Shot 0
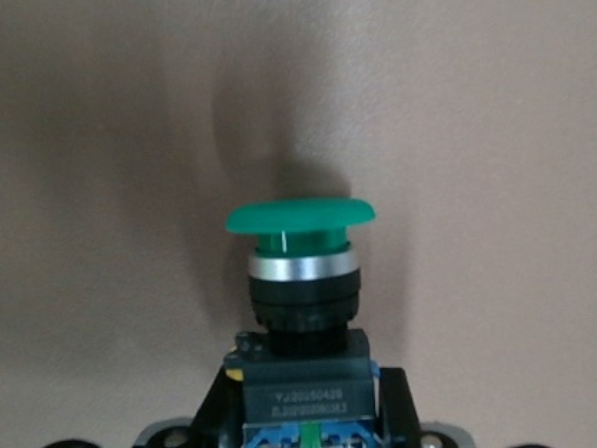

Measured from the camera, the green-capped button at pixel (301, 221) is 13 cm away.
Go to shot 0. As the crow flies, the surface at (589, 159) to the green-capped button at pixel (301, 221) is 10 cm.
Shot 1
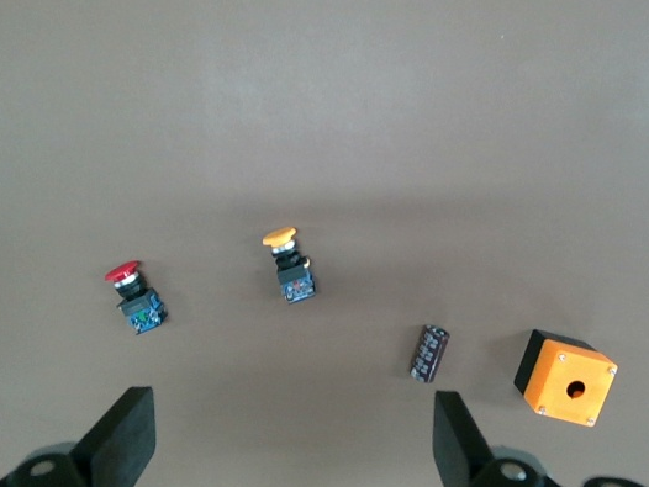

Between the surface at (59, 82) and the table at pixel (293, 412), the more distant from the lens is the table at pixel (293, 412).
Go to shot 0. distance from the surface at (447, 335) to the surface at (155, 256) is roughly 10 cm
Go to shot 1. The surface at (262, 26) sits 50 cm from the camera.
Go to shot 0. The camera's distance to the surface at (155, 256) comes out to 16 cm.
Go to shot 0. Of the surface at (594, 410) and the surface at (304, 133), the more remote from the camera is the surface at (594, 410).
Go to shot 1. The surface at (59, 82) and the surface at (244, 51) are 20 cm apart.
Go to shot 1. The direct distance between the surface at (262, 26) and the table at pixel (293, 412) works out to 45 cm.
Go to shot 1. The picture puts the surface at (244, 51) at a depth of 51 cm.
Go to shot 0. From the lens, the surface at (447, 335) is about 19 cm away.
